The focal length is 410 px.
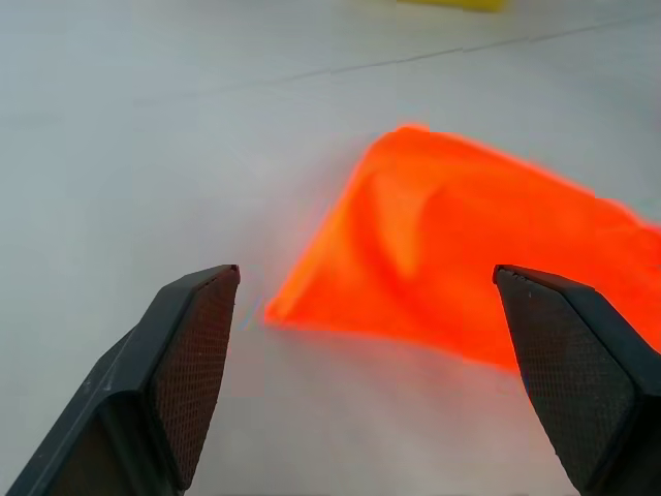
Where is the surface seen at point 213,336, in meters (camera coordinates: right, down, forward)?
(-0.023, 0.017, 0.082)

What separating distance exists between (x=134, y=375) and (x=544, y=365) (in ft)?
0.240

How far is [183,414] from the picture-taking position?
67 mm

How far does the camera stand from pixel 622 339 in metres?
0.064

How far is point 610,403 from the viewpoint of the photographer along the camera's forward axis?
0.062 metres

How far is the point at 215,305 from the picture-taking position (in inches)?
3.31

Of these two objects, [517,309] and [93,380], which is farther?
[517,309]

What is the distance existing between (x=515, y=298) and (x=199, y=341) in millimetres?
69

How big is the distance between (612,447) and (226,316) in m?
0.074

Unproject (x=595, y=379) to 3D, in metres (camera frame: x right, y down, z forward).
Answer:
(0.043, 0.021, 0.065)

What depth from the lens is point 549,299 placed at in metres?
0.078

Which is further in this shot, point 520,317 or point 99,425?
point 520,317

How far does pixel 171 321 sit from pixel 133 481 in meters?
0.024

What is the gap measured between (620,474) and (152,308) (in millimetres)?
79

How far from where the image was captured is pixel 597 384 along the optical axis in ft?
0.212

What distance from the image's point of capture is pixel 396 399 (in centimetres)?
13.3

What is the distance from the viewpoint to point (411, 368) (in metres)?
0.139

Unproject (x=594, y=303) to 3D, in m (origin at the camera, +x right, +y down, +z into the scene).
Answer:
(0.047, 0.010, 0.072)

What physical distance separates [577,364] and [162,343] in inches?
2.72

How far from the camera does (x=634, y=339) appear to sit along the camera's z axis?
6.4 centimetres
